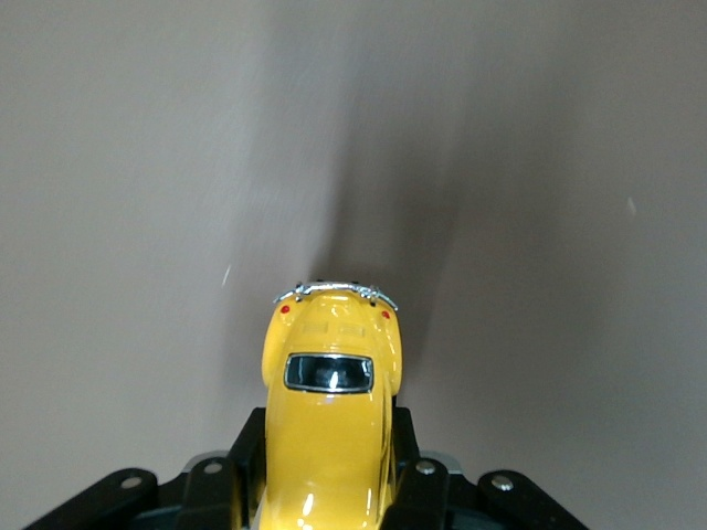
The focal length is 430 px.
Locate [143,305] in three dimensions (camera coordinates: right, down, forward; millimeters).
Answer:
(-92, 15, 184)

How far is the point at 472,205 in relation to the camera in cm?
17.7

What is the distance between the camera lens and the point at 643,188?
177mm

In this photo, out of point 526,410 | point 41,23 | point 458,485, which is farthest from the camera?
point 526,410

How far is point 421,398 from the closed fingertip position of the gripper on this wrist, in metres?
0.05

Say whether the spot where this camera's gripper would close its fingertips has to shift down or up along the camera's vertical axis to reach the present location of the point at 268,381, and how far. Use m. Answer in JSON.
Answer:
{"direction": "up", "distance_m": 0.025}

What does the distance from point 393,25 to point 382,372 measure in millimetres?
128

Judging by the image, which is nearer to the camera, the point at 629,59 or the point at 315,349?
the point at 315,349

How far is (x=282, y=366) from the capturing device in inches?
5.08

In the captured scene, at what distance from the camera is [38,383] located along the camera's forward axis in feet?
0.63

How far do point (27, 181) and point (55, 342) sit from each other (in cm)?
7.0

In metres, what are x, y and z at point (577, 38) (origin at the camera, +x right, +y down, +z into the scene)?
(0.085, -0.090, 0.164)

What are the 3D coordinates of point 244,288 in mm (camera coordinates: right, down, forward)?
(-48, 8, 183)

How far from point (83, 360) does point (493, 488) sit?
0.581 ft

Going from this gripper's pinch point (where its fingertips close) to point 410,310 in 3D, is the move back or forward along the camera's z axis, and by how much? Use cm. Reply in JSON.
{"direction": "forward", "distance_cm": 2.2}

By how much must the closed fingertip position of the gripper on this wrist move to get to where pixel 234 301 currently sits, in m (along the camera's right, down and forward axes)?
(-0.042, -0.048, 0.020)

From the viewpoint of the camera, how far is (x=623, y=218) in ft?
0.59

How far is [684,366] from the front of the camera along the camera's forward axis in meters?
0.20

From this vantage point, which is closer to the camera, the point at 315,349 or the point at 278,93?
the point at 315,349

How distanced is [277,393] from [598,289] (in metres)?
0.14

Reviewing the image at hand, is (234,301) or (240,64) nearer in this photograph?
(240,64)

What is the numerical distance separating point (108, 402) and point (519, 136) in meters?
0.21

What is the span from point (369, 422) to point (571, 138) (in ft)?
0.45

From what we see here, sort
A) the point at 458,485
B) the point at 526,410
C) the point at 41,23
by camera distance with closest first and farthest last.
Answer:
the point at 458,485
the point at 41,23
the point at 526,410

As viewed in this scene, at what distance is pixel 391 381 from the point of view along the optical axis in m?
0.14

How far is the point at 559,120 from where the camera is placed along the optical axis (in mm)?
171

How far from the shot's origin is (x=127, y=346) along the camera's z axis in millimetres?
188
